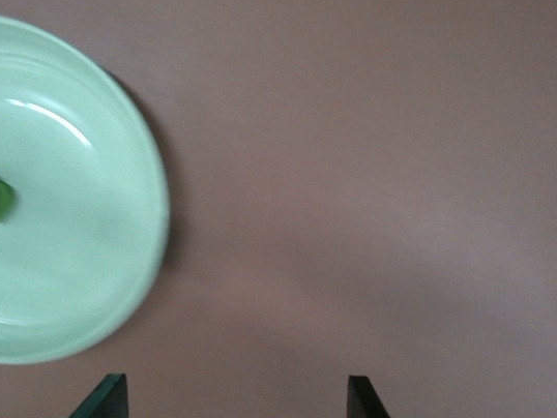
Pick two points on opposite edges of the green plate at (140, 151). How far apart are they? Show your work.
Physical size ~ 18.8 cm
Edges: (48, 33), (48, 360)
Size in pixels = 360 - 33 = 327 px
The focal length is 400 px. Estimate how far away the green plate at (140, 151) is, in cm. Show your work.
Distance = focal length * physical size / size in pixels = 400 * 18.8 / 327 = 23.0 cm
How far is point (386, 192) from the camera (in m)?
0.265
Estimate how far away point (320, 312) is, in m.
0.280
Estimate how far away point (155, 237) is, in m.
0.237
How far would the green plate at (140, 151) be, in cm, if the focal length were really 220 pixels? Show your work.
Distance = focal length * physical size / size in pixels = 220 * 18.8 / 327 = 12.6 cm
